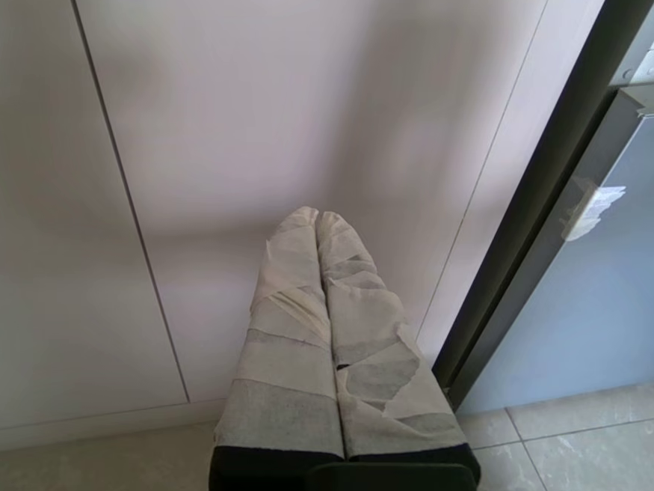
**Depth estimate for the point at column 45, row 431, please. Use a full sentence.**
From the lens, the point at column 45, row 431 is about 36.8 inches away.

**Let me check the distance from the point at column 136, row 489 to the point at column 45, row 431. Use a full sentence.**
Measured in 3D, the distance from the point at column 136, row 489 to the point at column 45, row 431 is 8.7 inches.

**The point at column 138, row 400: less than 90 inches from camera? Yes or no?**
Yes.

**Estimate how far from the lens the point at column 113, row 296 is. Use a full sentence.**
The scene depth at the point at column 113, row 296 is 27.1 inches.

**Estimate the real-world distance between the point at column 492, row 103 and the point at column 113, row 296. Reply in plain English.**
Straight-line distance, the point at column 492, row 103 to the point at column 113, row 296: 22.3 inches.

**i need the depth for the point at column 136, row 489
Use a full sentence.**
From where the picture was taken, the point at column 136, row 489 is about 37.5 inches away.

